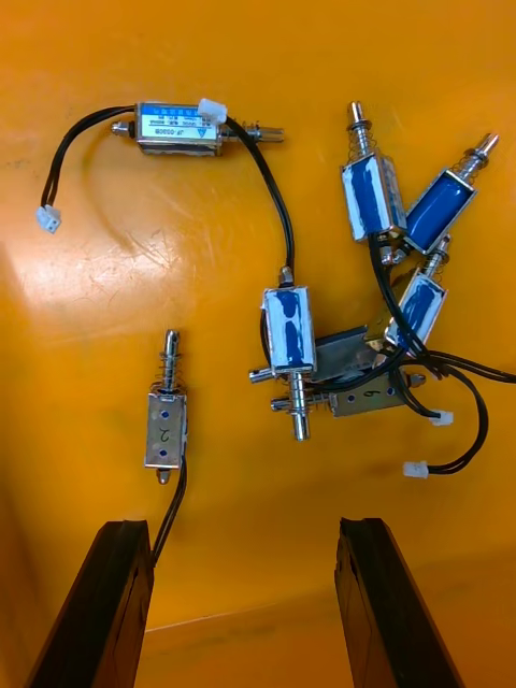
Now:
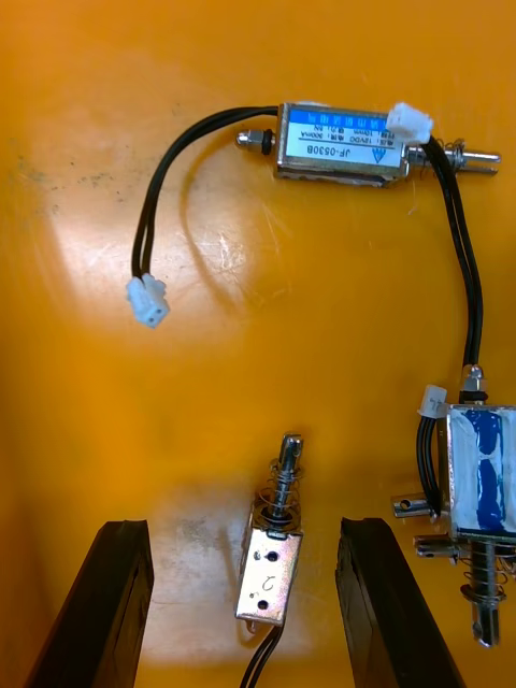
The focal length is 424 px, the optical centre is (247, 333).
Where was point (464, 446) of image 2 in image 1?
[277, 314]
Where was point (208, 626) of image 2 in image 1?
[133, 494]
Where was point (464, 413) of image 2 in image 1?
[275, 294]
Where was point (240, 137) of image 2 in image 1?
[113, 127]
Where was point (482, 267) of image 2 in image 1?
[290, 205]
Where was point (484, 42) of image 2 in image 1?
[270, 59]
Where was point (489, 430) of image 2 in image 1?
[291, 303]
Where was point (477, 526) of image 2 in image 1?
[287, 363]
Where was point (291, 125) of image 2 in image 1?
[143, 116]
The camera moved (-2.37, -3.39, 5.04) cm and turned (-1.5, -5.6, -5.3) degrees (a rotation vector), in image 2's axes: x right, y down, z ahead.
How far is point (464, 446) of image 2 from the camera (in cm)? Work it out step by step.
Same point in image 1: (277, 314)
Lens distortion: small
With the camera's turn undone = (277, 314) rotated by (1.5, 5.6, 5.3) degrees = (321, 307)
Disparity in x = 321 - 464 = -143 px
Pixels from centre = 321 - 247 = 74 px
Depth = (focal length * move right - pixels from centre * move ahead) / disparity = (424 * (-2.37) - 74 * 5.04) / (-143) = (-1004.88 - 372.96) / (-143) = -1377.84 / (-143) = 9.6 cm
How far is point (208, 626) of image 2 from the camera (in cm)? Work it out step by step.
Same point in image 1: (133, 494)
Lens distortion: small
With the camera's turn undone = (133, 494) rotated by (1.5, 5.6, 5.3) degrees = (164, 469)
Disparity in y = 469 - 626 = -157 px
Pixels from centre = 469 - 333 = 136 px
Depth = (focal length * move down - pixels from centre * move ahead) / disparity = (424 * (-3.39) - 136 * 5.04) / (-157) = (-1437.36 - 685.44) / (-157) = -2122.8 / (-157) = 13.5 cm
